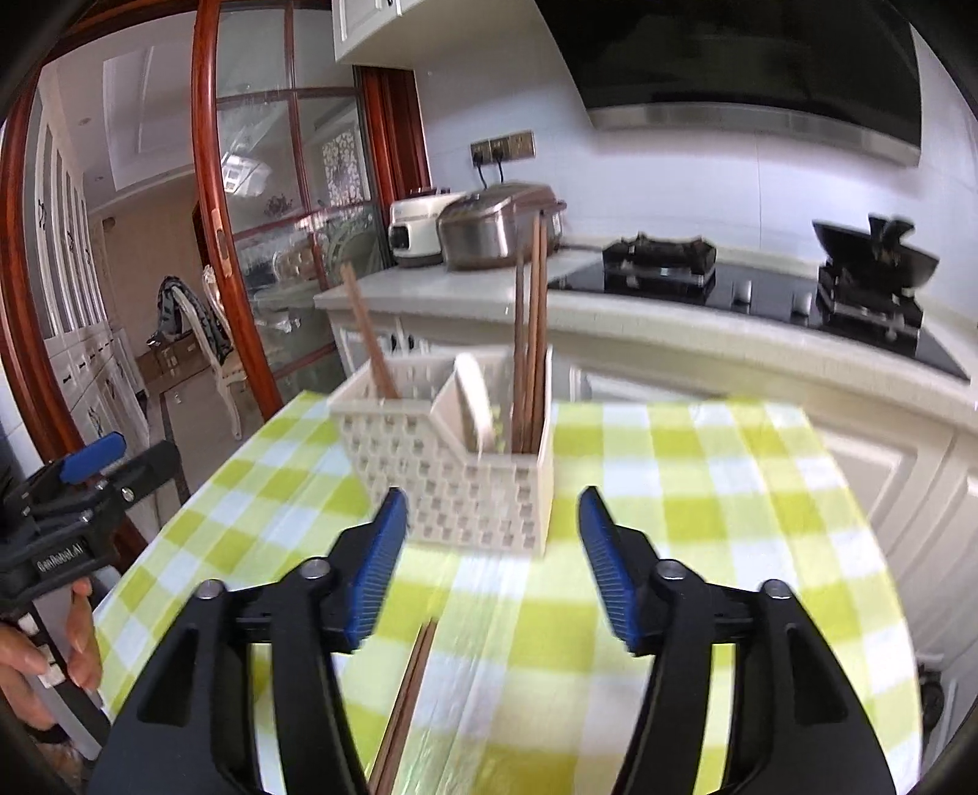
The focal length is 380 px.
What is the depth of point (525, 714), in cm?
17.4
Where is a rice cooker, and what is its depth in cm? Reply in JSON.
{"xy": [412, 233], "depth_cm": 102.7}
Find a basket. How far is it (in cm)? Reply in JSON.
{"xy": [490, 501], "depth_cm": 25.4}
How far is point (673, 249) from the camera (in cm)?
61.8
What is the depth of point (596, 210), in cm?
98.5
